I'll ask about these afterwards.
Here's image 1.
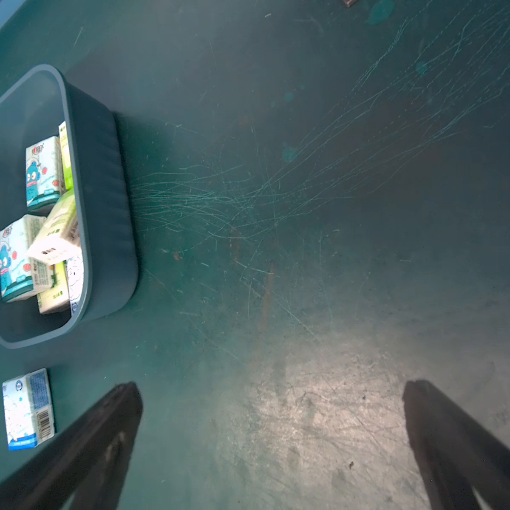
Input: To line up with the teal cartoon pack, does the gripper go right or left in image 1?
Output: left
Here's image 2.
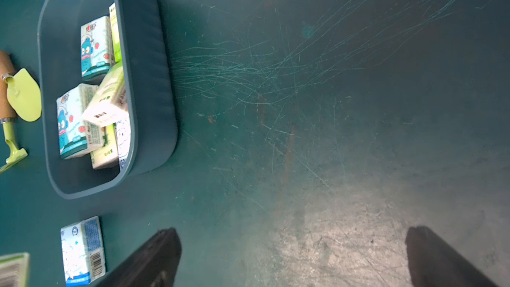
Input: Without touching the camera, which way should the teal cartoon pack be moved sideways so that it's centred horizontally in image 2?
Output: right
